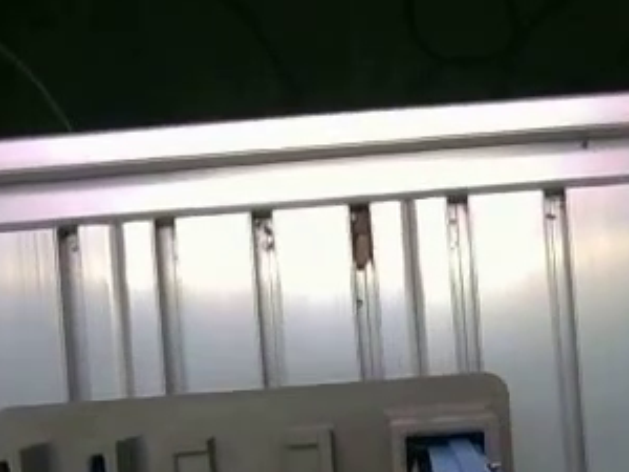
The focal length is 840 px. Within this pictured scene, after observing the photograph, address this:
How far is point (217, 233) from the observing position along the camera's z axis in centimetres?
34.9

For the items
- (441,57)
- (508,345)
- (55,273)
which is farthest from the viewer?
(441,57)

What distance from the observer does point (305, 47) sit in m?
1.202

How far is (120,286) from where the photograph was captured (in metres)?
0.352

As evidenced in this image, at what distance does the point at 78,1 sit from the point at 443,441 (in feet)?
3.632

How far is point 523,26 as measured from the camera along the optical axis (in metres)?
1.171

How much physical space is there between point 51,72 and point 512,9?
0.649 metres

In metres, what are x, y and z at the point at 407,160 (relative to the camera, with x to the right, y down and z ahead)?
(0.039, -0.030, 0.345)

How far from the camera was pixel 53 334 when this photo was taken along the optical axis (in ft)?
1.148

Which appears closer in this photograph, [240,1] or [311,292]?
[311,292]

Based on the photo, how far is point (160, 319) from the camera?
346mm

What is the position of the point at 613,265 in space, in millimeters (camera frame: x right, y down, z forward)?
(122, 12, 330)

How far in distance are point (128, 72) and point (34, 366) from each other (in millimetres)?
933

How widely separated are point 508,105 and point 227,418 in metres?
0.169

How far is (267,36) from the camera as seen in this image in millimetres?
1211

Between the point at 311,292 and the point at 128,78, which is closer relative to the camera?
the point at 311,292

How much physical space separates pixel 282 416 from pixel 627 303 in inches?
5.79

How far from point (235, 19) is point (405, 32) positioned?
9.31 inches

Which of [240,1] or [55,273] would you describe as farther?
[240,1]

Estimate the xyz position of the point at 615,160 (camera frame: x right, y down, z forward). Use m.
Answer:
(0.123, -0.031, 0.335)

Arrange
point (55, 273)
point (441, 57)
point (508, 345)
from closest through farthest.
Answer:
point (508, 345)
point (55, 273)
point (441, 57)

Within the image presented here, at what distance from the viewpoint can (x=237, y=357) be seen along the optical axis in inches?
13.38

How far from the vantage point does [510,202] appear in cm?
33.7
